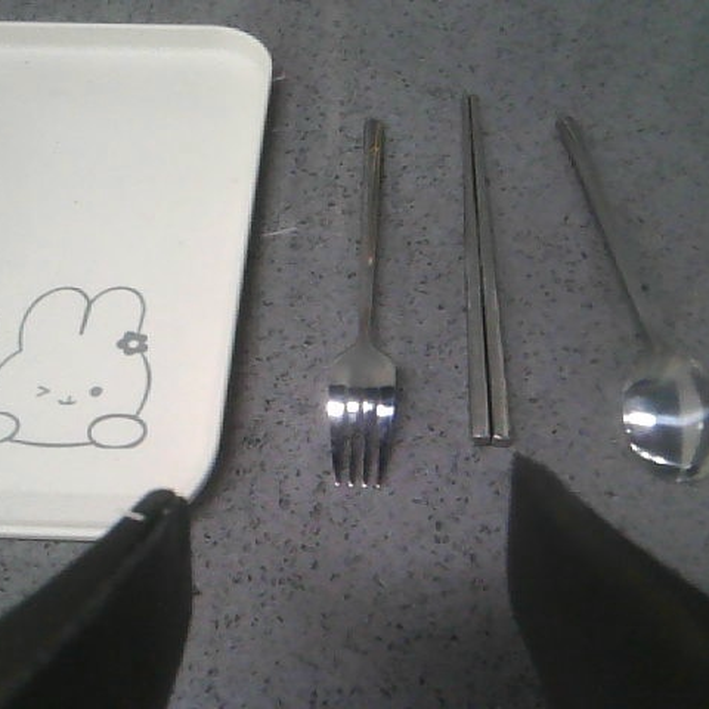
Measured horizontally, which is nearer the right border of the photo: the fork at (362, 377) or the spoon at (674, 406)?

The spoon.

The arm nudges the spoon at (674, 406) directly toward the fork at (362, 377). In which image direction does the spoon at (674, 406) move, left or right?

Left.

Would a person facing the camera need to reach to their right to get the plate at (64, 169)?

Yes.

